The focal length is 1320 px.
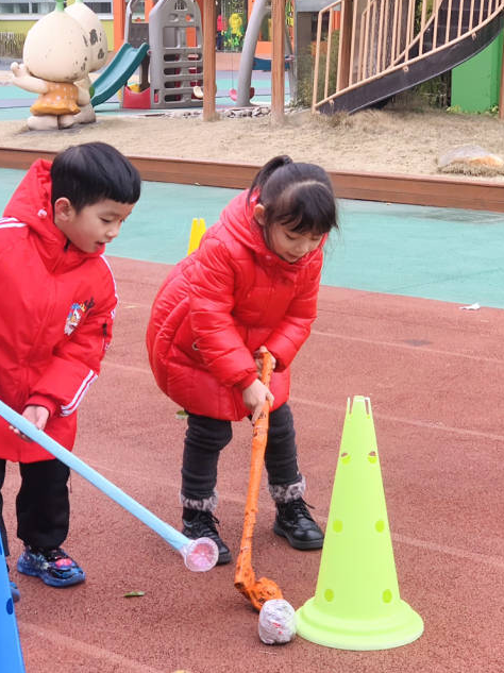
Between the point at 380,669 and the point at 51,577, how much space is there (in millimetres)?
989

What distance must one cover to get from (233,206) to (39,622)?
126 centimetres

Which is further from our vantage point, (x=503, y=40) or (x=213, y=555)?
(x=503, y=40)

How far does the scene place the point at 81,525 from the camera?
422 centimetres

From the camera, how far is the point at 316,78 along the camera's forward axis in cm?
1396

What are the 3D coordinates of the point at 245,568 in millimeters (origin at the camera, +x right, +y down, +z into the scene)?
(-19, 614, 3537)

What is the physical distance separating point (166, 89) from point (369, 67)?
25.8 feet

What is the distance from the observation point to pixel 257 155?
13.2 meters

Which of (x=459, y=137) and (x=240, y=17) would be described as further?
(x=240, y=17)

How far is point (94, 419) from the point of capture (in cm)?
533

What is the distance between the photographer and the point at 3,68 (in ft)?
133

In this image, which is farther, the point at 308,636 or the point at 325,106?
the point at 325,106

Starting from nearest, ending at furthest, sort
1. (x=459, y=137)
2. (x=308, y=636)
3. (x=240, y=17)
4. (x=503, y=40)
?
1. (x=308, y=636)
2. (x=459, y=137)
3. (x=503, y=40)
4. (x=240, y=17)

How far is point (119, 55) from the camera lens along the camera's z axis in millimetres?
20623

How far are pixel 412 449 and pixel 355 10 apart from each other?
951cm

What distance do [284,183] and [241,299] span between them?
1.33 feet

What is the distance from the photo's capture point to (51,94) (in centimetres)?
1641

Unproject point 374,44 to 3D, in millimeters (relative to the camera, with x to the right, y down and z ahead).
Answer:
(1290, -3068, 13839)

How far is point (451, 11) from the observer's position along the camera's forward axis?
13.9 m

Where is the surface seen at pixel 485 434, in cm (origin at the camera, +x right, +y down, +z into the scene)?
(91, 38, 519)

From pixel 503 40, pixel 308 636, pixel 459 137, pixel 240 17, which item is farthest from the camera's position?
pixel 240 17

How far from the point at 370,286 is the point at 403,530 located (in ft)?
13.2

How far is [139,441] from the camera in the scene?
16.6 feet
